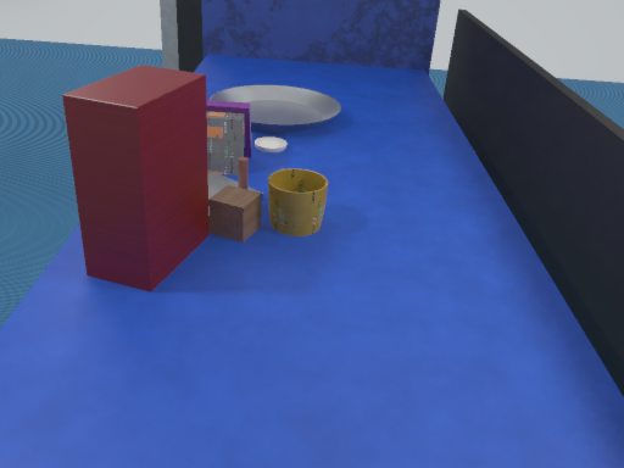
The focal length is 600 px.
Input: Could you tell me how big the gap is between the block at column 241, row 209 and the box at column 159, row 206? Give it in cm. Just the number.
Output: 0.6
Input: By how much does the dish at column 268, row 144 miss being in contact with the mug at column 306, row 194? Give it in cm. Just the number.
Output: 18.1
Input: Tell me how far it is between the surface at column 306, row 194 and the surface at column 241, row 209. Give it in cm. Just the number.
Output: 8.3
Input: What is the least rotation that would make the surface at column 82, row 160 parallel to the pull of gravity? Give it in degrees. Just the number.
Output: 0
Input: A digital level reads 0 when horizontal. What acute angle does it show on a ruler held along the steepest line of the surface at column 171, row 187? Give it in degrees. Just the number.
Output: 90
